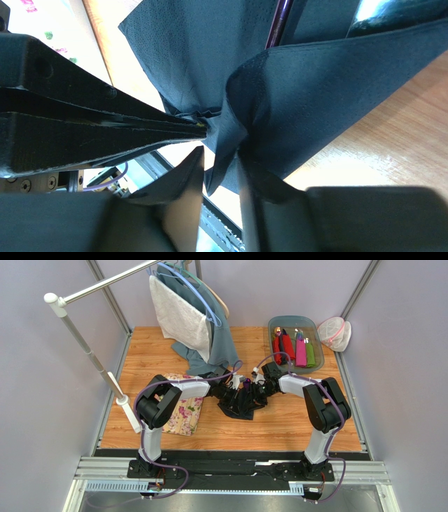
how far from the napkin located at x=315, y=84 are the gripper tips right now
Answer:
Approx. 8.1 cm
